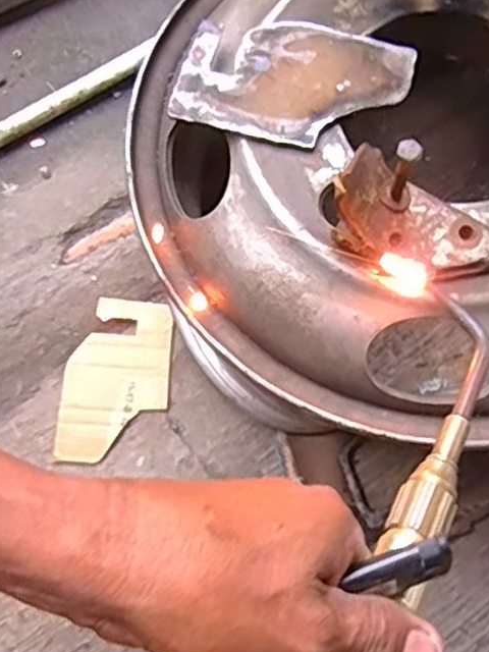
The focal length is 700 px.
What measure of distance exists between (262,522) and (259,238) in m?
0.228

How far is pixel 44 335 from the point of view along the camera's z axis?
645 millimetres

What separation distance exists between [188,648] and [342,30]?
40.1 centimetres

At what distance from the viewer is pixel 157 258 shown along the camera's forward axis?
1.518ft

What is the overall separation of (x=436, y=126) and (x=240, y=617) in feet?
1.933

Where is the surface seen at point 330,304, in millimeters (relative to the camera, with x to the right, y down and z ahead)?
(52, -13, 419)

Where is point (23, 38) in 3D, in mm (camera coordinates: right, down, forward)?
(-243, -318, 771)

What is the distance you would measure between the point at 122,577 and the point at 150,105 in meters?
0.375

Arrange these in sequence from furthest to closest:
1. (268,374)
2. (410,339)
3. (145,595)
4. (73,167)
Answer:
1. (73,167)
2. (410,339)
3. (268,374)
4. (145,595)

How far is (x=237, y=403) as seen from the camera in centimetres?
59.1

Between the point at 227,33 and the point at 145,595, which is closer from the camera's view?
the point at 145,595

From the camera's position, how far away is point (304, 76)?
45.2 centimetres

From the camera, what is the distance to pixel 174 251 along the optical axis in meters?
0.463

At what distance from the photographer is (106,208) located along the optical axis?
66.9 cm

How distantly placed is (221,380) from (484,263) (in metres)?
0.264

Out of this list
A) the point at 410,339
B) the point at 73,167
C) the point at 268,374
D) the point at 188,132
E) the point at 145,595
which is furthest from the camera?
the point at 73,167

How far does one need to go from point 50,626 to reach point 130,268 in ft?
1.013

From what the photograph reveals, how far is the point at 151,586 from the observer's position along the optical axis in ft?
0.703

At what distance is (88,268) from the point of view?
0.658 metres

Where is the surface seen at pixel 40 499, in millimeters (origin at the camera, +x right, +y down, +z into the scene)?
(-62, 52, 217)

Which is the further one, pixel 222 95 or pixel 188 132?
pixel 188 132

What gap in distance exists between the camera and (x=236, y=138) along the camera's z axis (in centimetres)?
44.8
